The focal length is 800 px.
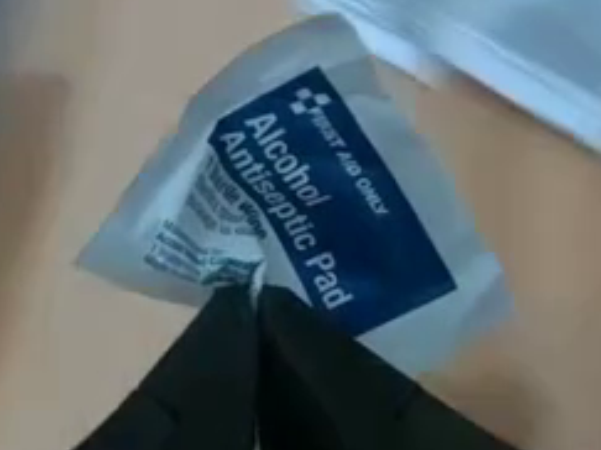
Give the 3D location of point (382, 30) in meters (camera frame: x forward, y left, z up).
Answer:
(0.213, -0.021, 0.051)

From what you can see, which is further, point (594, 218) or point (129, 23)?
point (129, 23)

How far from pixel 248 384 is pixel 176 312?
0.399 ft

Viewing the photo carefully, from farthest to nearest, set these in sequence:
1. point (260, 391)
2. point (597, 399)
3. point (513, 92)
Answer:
point (513, 92)
point (597, 399)
point (260, 391)

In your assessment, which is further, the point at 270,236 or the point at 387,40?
the point at 387,40

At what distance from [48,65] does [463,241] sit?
6.90 inches

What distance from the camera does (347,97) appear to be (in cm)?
10.5

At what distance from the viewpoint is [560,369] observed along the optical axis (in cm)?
16.7

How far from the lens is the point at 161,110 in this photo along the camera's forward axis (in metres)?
0.23

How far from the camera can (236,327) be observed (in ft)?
0.30

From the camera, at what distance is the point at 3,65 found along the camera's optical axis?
0.831 feet

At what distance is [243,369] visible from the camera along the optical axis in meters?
0.08

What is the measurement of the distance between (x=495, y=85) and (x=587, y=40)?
0.073 ft

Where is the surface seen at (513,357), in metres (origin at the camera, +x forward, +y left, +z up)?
(0.171, -0.042, -0.026)

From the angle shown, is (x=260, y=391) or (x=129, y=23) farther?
(x=129, y=23)

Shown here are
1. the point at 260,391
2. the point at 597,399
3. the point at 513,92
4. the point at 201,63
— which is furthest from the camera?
the point at 201,63

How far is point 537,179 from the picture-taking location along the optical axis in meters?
0.19

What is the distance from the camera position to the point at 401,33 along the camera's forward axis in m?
0.21

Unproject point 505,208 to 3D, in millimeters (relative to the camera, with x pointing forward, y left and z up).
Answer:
(185, -44, 4)

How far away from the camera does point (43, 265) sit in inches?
8.39

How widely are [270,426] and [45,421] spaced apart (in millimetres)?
121
